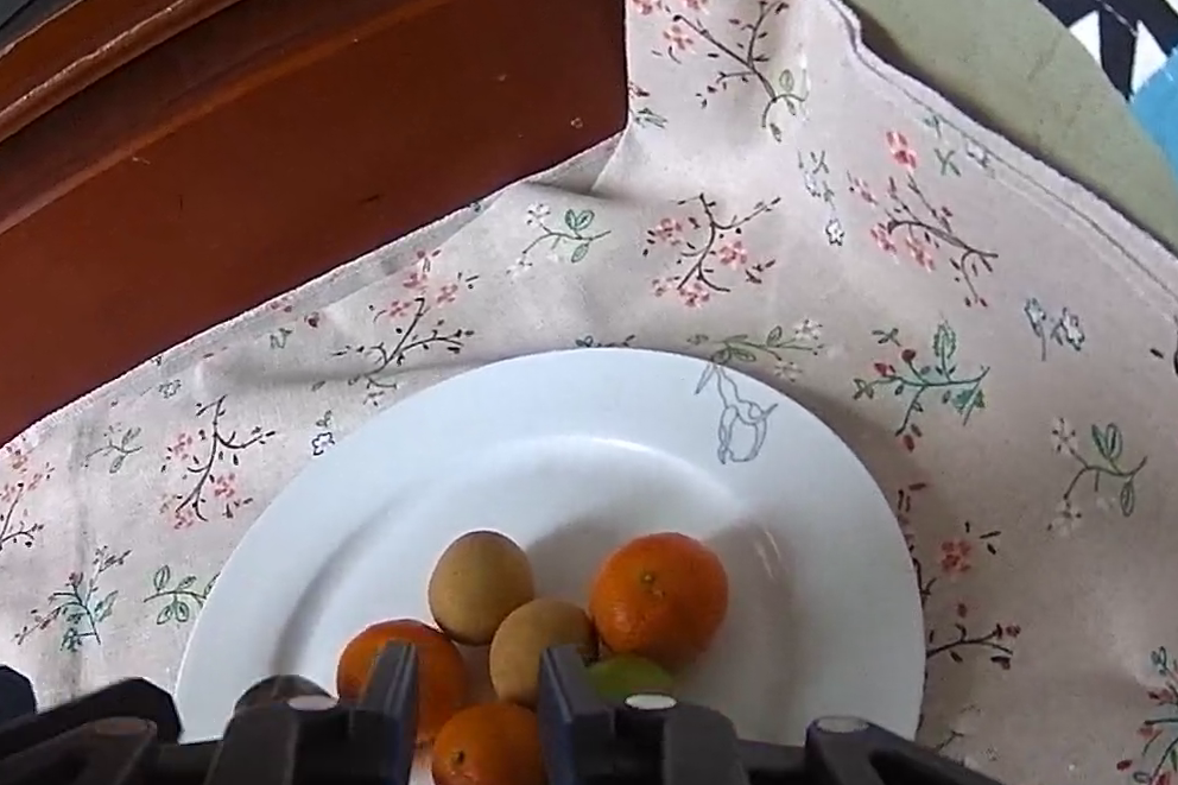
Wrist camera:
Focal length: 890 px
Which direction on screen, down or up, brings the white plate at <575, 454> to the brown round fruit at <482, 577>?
down

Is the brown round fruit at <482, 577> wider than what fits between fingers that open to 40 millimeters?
no

